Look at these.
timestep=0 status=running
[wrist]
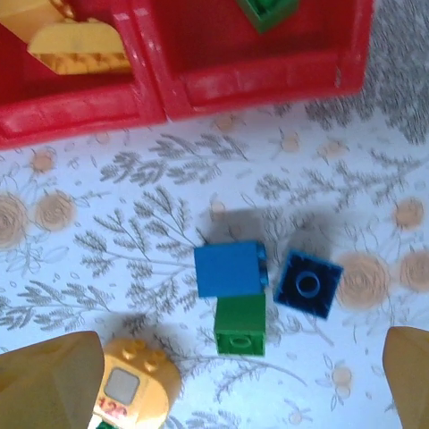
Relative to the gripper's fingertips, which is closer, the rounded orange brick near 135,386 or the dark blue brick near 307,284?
The dark blue brick.

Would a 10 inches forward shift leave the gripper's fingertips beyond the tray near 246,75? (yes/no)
Yes.

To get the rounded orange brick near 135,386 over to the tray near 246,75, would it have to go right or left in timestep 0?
Right.

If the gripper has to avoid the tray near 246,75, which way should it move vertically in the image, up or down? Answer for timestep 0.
Down.

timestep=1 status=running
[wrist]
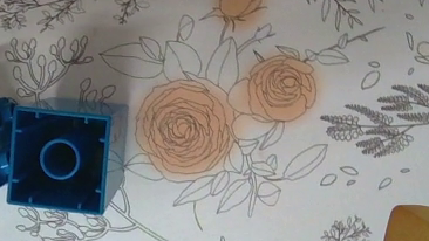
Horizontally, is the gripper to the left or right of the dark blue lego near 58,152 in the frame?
Right.

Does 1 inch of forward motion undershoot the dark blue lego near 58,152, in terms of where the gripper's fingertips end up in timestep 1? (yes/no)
Yes.

